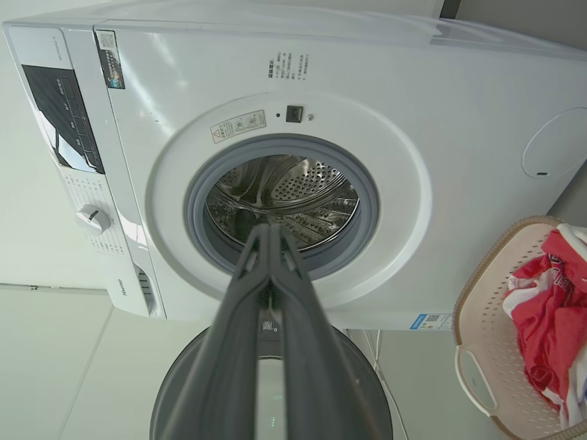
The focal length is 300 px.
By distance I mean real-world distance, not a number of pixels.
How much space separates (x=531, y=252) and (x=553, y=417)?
251 mm

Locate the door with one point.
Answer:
(366, 392)

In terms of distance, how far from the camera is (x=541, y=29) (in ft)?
1.95

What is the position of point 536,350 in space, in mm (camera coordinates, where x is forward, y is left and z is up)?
(482, -370, -199)

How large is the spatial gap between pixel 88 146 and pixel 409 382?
1150 mm

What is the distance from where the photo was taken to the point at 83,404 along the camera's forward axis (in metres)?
1.07

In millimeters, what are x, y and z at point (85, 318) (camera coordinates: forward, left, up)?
(1350, 994, -473)

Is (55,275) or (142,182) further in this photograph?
(55,275)

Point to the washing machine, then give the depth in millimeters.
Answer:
(427, 256), 593 millimeters

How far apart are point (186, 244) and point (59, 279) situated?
4.348ft

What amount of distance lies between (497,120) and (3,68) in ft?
3.98

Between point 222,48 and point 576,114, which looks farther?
point 576,114

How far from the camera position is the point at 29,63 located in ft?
1.14

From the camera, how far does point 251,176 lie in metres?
0.91

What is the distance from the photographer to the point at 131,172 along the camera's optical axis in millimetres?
442

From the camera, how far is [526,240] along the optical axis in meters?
0.48

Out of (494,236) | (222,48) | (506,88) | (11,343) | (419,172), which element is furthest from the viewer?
(11,343)

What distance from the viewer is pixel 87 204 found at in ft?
1.60

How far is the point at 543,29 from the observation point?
1.939 feet
